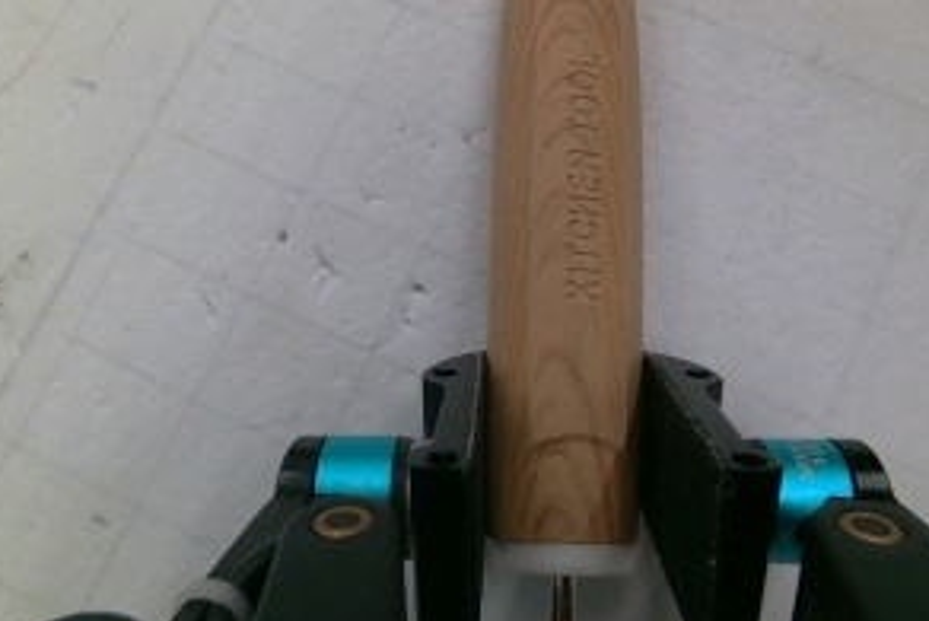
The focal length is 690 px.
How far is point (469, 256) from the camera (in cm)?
11.7
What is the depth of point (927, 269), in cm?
11.5
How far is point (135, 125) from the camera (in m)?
0.122
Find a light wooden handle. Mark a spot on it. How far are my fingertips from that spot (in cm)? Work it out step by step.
Where the fingertips would meet: pixel (558, 428), depth ≈ 11.4 cm
Light wooden handle: pixel (567, 135), depth ≈ 9.0 cm
Forward = object depth - fingertip depth = 9.0 - 11.4 = -2.4 cm
Right of the fingertips ≈ -0.1 cm
Down from the fingertips ≈ -4.0 cm
Total distance = √(forward² + right² + down²) = √((-2.4)² + (-0.1)² + (-4.0)²) = 4.7 cm
